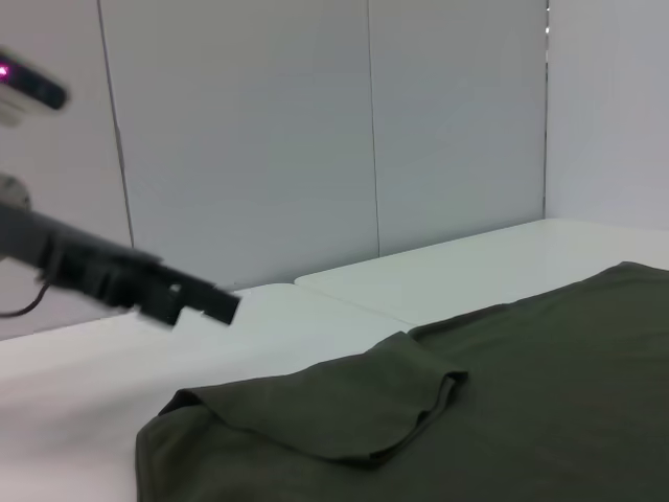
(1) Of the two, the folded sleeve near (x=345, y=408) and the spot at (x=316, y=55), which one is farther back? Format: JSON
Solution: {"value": "spot at (x=316, y=55)"}
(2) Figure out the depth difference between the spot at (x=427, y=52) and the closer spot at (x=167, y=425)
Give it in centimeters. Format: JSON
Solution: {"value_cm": 55.3}
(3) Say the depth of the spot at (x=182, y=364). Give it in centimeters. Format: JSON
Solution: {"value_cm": 61.8}
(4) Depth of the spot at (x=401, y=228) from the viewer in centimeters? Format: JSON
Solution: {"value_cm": 105.4}
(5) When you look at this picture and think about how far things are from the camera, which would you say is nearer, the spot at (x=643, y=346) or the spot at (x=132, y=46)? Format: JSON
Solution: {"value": "spot at (x=643, y=346)"}
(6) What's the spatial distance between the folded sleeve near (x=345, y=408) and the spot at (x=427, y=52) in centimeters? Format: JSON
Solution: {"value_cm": 70.9}
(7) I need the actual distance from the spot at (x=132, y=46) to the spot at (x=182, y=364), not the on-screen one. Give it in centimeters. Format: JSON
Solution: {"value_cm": 39.2}
